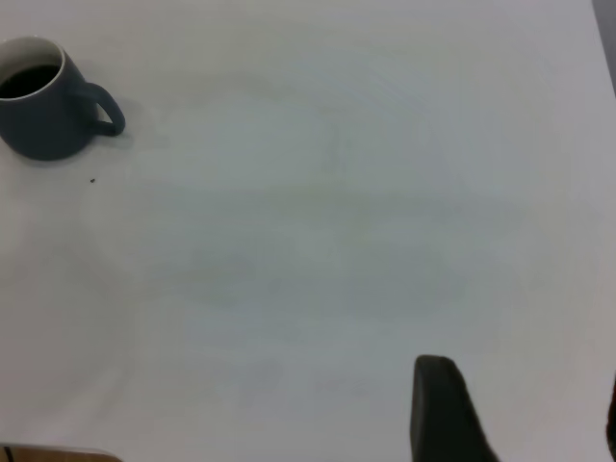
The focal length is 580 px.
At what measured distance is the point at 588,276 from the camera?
51.3 cm

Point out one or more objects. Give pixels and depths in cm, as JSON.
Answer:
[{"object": "cup", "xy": [44, 116], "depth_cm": 51.7}]

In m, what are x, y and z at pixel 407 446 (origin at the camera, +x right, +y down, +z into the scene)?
(0.079, 0.158, 0.443)

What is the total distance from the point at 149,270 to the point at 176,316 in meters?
0.050

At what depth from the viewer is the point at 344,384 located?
46.5cm

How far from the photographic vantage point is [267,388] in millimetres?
463

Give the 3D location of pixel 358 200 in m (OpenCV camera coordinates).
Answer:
(0.052, -0.033, 0.549)

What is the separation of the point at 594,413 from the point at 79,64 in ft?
1.930

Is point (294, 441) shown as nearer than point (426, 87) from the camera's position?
Yes

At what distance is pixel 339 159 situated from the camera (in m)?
0.572

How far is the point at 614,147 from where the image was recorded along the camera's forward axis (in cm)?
58.2

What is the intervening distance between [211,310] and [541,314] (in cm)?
27.8

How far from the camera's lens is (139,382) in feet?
1.524

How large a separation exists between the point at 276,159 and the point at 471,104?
8.31 inches

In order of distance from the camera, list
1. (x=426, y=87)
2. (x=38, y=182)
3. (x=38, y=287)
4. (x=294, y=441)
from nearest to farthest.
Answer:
(x=294, y=441), (x=38, y=287), (x=38, y=182), (x=426, y=87)

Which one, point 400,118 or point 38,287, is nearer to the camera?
point 38,287

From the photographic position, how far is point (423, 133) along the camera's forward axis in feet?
1.930

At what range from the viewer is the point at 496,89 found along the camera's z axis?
61.7 cm
